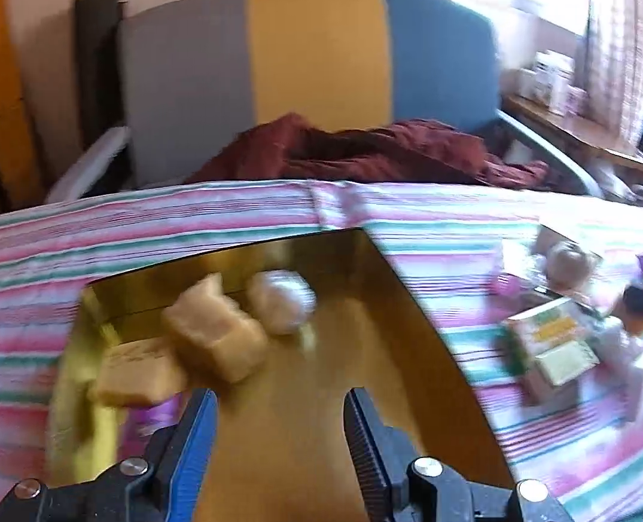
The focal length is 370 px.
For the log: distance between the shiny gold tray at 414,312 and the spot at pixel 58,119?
1.457 m

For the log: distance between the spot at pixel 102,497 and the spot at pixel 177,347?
0.222 m

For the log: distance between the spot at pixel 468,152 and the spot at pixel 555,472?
0.591 m

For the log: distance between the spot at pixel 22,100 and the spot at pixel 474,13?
1.565 m

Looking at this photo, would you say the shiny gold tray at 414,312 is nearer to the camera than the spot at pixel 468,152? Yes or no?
Yes

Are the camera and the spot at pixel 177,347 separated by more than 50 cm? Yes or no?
No

